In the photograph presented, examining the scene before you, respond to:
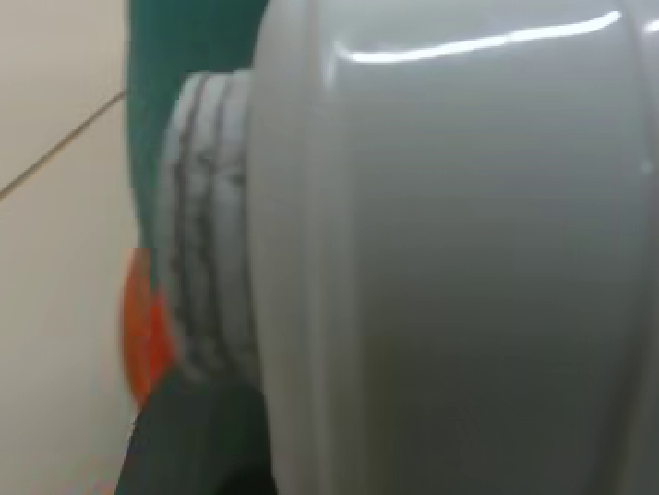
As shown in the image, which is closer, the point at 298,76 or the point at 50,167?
the point at 298,76

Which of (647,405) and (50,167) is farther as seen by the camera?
(50,167)

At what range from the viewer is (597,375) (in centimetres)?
5.4

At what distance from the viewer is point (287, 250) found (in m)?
0.055

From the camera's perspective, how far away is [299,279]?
55 mm

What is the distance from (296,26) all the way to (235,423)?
3.6 centimetres

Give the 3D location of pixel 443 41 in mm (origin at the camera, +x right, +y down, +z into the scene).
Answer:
(9, -16, 55)

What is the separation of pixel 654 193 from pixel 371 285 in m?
0.022

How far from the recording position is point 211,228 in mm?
57

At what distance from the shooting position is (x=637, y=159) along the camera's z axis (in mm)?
53

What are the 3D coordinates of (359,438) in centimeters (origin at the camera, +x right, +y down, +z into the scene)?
(0.2, 1.4, 5.6)

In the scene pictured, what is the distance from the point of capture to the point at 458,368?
0.053 m

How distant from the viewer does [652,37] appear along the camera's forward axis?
5.6 centimetres

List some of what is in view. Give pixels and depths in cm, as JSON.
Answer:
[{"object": "white box", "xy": [549, 301], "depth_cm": 5.2}]

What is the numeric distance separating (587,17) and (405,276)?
1.02 inches

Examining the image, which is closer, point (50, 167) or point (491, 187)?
point (491, 187)

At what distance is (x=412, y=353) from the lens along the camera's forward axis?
53 millimetres

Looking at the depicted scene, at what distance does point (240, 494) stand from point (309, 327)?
0.063ft
